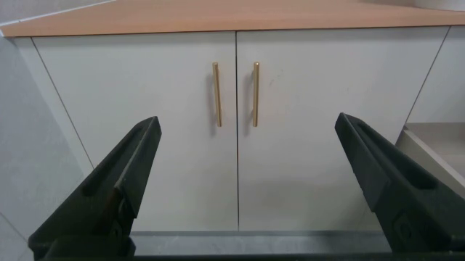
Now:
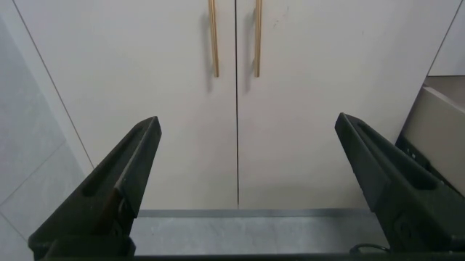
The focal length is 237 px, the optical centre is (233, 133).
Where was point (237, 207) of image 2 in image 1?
[236, 229]
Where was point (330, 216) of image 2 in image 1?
[324, 235]
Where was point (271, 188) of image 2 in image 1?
[268, 212]
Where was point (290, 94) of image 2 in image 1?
[285, 137]
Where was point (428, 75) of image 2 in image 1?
[407, 121]
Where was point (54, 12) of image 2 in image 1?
[77, 72]
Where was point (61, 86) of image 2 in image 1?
[80, 130]
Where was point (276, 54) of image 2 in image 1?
[272, 105]
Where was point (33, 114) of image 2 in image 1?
[56, 155]
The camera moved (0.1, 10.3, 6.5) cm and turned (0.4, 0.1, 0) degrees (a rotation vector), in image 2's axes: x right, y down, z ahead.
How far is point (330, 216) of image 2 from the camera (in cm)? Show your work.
Match in image 1: (324, 235)
Lens distortion: small
Without the rotation = (324, 235) rotated by (-0.4, -0.1, 0) degrees = (324, 237)
Parallax in y = 237 − 216 = 21 px
Pixels from centre = 237 − 133 = 104 px
Depth = (focal length × move down − pixels from centre × move ahead) ÷ parallax = (237 × 10.3 − 104 × 6.5) ÷ 21 = (2441.1 − 676) ÷ 21 = 1765.1 ÷ 21 = 84.1 cm
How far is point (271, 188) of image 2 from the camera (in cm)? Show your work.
Match in image 1: (268, 212)
Lens distortion: small
Without the rotation = (268, 212) rotated by (-0.4, -0.1, 0) degrees = (268, 214)
Parallax in y = 214 − 188 = 26 px
Pixels from centre = 214 − 133 = 81 px
Depth = (focal length × move down − pixels from centre × move ahead) ÷ parallax = (237 × 10.3 − 81 × 6.5) ÷ 26 = (2441.1 − 526.5) ÷ 26 = 1914.6 ÷ 26 = 73.6 cm
